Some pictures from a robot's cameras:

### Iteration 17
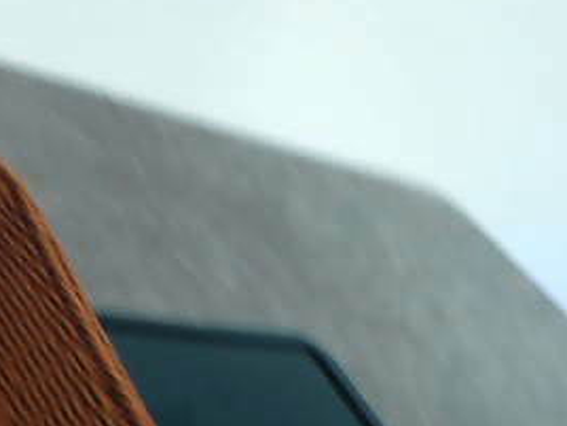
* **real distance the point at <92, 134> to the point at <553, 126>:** 71 cm

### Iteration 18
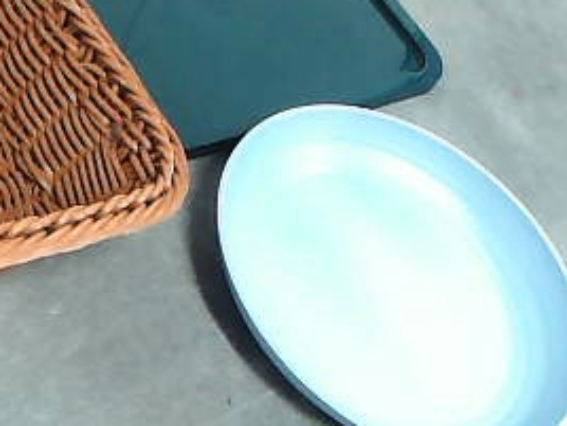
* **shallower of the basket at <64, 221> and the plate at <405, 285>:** the basket
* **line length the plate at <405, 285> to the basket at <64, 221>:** 21 cm

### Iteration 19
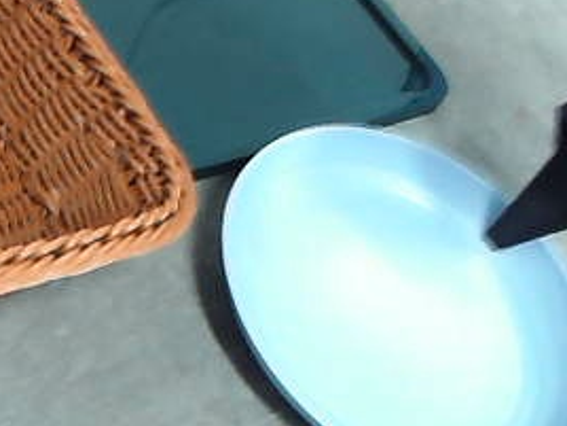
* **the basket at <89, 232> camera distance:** 34 cm
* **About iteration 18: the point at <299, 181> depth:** 49 cm

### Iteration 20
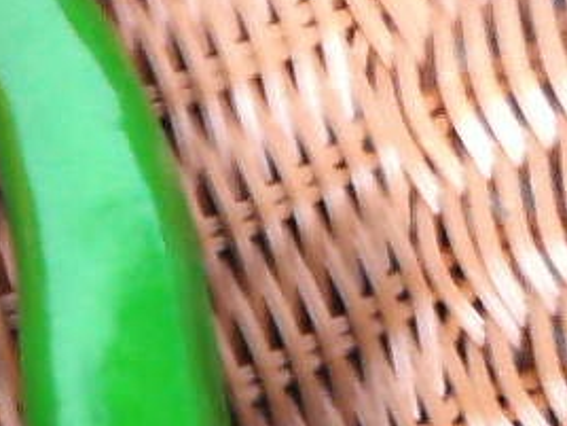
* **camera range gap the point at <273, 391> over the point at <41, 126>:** 3 cm
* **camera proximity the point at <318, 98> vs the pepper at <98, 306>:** the pepper at <98, 306>
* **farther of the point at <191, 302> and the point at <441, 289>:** the point at <441, 289>
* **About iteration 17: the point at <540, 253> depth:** 151 cm

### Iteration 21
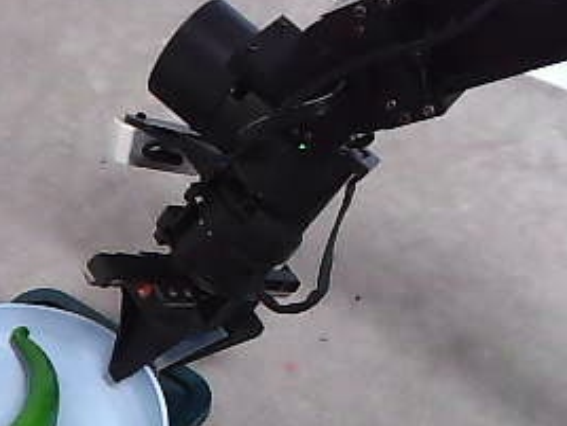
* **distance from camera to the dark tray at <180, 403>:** 61 cm
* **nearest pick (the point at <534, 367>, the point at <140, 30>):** the point at <534, 367>
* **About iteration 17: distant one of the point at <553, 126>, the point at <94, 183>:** the point at <553, 126>
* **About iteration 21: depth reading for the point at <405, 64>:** 45 cm
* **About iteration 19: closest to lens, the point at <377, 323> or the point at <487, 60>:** the point at <377, 323>
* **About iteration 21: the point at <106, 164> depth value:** 80 cm
